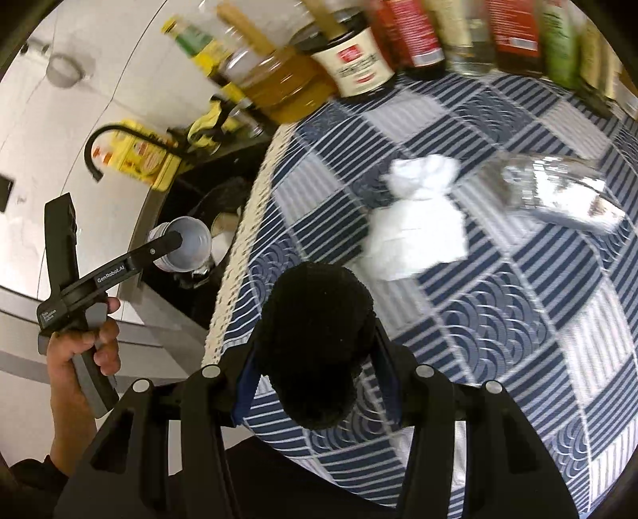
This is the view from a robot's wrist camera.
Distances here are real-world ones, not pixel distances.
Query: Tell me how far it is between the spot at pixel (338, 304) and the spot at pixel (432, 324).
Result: About 113 mm.
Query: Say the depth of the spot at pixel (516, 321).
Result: About 128 mm.
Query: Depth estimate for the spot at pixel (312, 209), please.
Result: About 255 mm.
